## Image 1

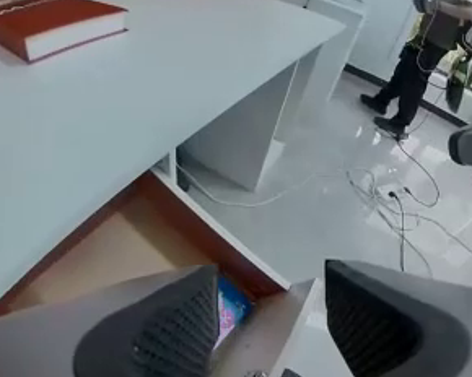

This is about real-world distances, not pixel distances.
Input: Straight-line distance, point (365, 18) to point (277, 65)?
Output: about 1345 mm
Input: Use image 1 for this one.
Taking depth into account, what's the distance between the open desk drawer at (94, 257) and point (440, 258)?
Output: about 1441 mm
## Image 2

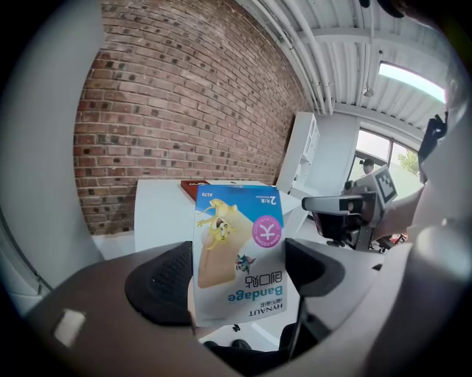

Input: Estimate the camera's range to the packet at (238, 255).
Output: about 81 mm
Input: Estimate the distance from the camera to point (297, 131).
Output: about 1447 mm
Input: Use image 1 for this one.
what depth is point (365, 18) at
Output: about 1131 mm
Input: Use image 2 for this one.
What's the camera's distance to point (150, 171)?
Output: about 589 mm
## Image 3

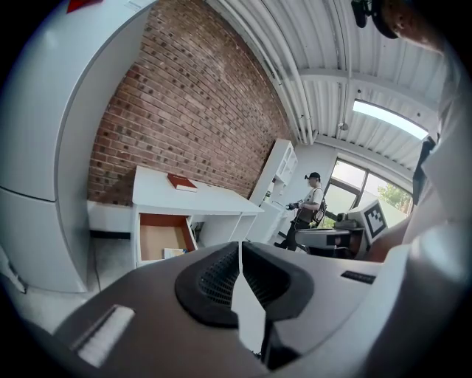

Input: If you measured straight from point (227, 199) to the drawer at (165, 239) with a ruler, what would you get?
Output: about 637 mm
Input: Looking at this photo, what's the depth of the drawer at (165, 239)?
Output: about 549 mm
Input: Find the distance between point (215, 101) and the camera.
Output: about 963 mm
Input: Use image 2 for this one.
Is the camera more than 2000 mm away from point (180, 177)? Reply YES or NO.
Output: NO
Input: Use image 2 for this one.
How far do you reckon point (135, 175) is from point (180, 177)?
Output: about 300 mm
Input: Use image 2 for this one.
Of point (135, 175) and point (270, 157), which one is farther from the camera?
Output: point (270, 157)
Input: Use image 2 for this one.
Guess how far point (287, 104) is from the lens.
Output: about 1302 mm
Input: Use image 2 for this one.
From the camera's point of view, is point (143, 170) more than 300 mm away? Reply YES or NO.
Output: YES
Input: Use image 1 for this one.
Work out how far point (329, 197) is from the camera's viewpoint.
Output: about 1182 mm
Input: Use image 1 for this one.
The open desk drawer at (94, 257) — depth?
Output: about 357 mm
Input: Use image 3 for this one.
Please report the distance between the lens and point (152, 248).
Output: about 460 mm
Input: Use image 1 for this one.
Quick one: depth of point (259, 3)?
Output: about 669 mm
